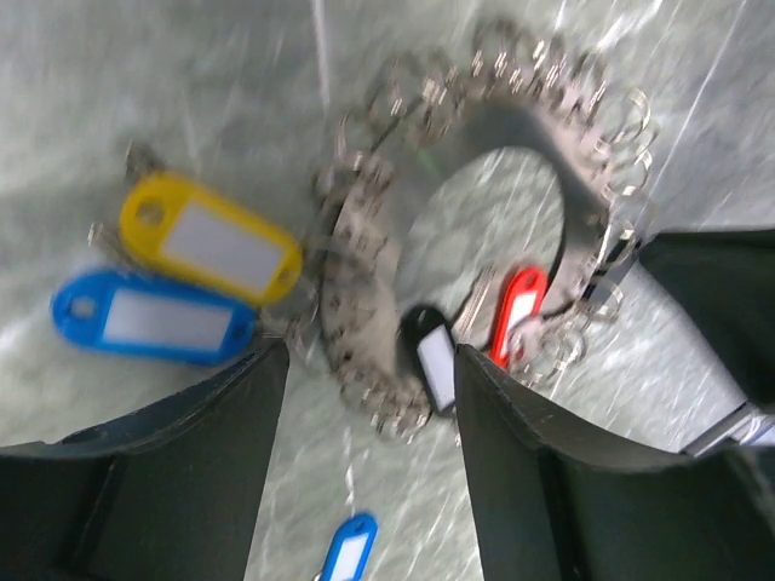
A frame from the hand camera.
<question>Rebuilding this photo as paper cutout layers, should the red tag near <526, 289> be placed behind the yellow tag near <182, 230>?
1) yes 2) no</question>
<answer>1</answer>
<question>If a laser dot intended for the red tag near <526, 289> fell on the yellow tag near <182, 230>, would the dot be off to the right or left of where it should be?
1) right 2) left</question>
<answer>2</answer>
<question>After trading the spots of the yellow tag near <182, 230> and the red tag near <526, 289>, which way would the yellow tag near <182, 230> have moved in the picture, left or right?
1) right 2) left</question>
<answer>1</answer>
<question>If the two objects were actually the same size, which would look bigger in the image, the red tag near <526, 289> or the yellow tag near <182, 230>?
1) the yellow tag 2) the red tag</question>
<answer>1</answer>
